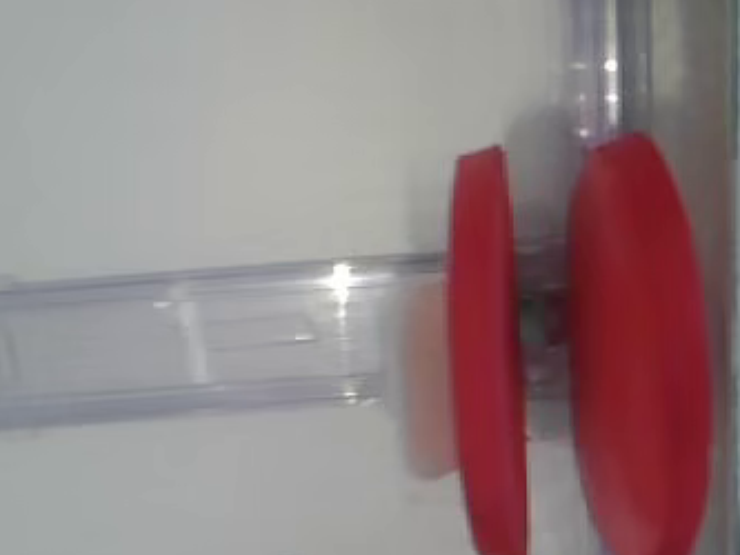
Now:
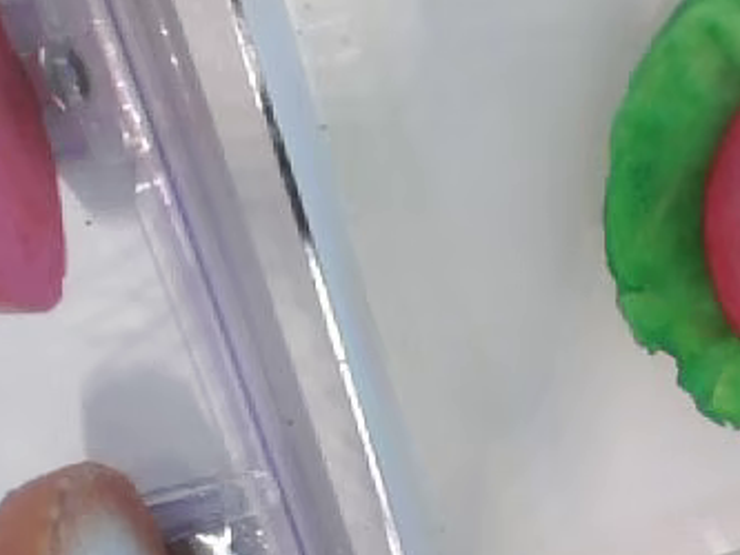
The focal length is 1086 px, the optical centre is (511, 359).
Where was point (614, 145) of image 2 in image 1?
out of view
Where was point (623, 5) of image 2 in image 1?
out of view
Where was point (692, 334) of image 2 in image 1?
out of view
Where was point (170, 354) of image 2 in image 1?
out of view
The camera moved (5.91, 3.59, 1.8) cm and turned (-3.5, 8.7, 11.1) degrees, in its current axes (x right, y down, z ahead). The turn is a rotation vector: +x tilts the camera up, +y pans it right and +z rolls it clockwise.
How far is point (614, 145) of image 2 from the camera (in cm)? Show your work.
Match in image 1: out of view, so can't triangulate
Depth by eye ≈ 23.7 cm
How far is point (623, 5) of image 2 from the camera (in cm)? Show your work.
Match in image 1: out of view, so can't triangulate
Depth by eye ≈ 24.7 cm
